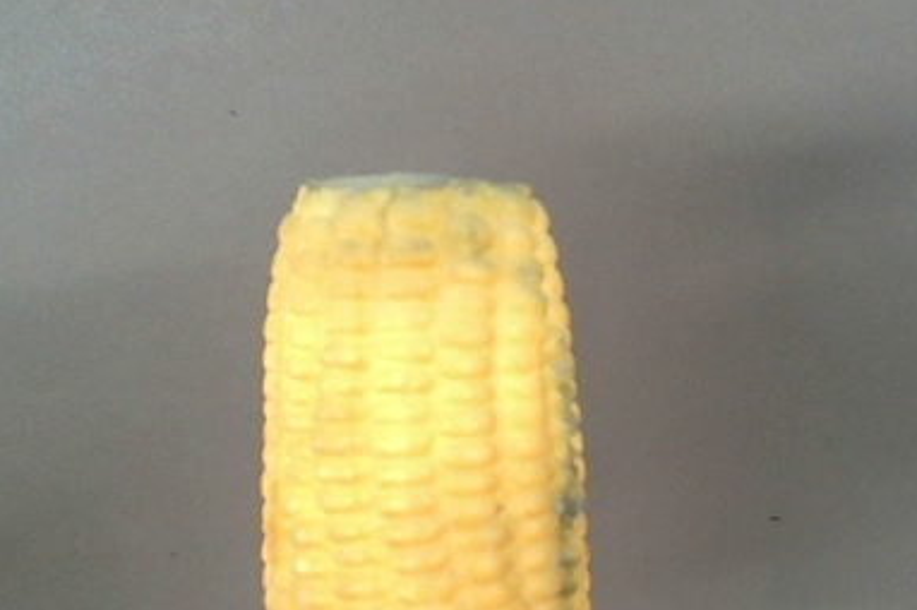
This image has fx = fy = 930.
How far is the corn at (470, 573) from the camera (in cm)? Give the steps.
Real span ≈ 4.3 cm
Edges: (264, 579), (586, 571)
Span in the image = √((586 − 264)² + (579 − 571)²) = 322 px
Depth = focal length × real span ÷ span in the image = 930 × 4.3 ÷ 322 = 12.4 cm
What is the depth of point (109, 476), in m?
0.317
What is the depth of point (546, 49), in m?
0.276
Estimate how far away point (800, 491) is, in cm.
33.1
